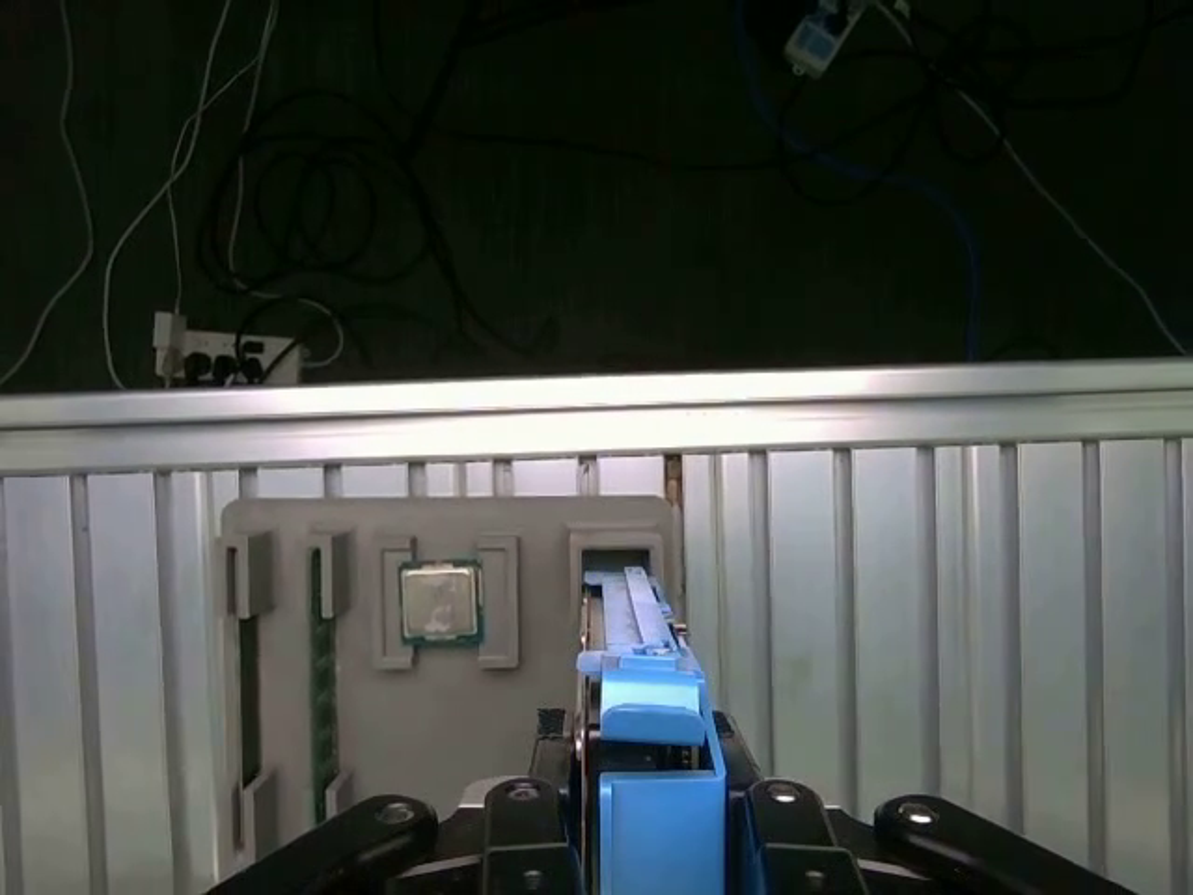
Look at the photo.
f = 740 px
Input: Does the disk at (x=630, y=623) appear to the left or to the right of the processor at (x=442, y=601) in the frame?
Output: right
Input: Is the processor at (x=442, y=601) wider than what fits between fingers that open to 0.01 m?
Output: yes
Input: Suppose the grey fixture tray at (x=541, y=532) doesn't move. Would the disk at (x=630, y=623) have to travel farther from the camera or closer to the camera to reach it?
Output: farther
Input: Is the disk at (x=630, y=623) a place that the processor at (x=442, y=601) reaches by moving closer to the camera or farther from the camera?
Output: closer
